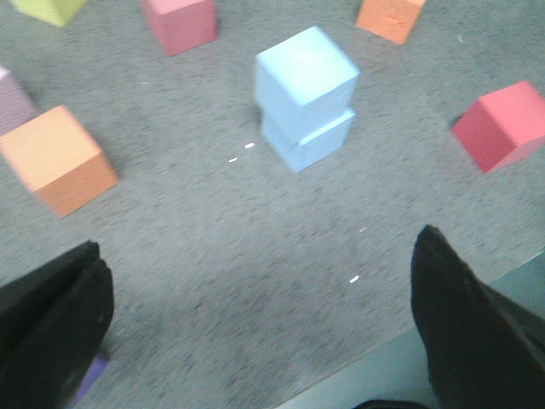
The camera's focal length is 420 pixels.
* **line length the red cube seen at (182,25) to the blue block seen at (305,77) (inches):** 7.3
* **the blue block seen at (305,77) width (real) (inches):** 3.2
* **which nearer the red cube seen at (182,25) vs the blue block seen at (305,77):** blue block
